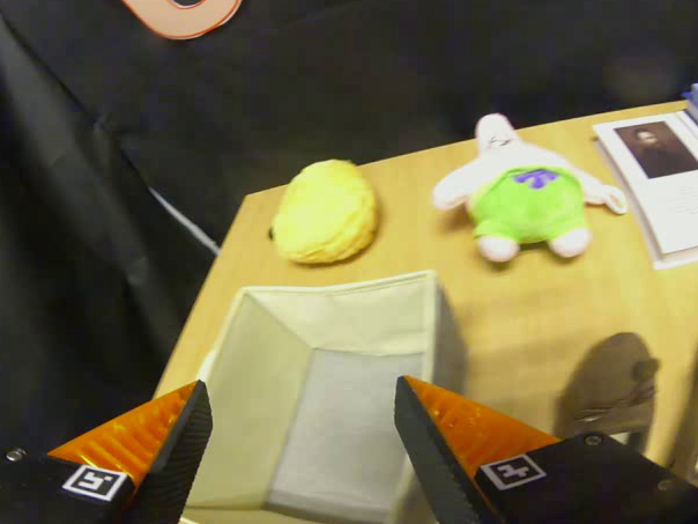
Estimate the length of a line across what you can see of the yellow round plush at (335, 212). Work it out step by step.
Physical span ≈ 14.7 cm
Edges: (275, 212), (378, 212)
Span in pixels = 378 - 275 = 103 px
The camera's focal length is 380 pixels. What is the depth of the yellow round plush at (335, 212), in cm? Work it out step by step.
Distance = focal length * physical span / span in pixels = 380 * 14.7 / 103 = 54.2 cm
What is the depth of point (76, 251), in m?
0.84
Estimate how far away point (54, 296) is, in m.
0.76
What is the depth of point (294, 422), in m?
0.39
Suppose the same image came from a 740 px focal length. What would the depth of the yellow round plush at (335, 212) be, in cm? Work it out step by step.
Distance = focal length * physical span / span in pixels = 740 * 14.7 / 103 = 105.6 cm
